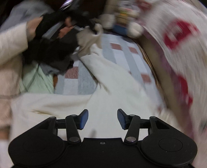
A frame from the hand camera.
Measured from the camera, the closer of the sleeve at pixel <110, 72> and point <140, 34> is the sleeve at pixel <110, 72>.
The distance from the camera to point <42, 105> is 24 centimeters.
The z-distance from the camera to the cream fleece zip jacket at pixel <105, 103> is 35 centimeters.
The camera is separated from point <90, 125> by 29 centimeters.
The depth of point <34, 54> is 31 centimeters.
Looking at the checked bed cover at pixel <121, 56> and the pale green garment at pixel <37, 80>, the one further back is the checked bed cover.
In this image, the depth of point <122, 31> is roughly 64 centimeters.
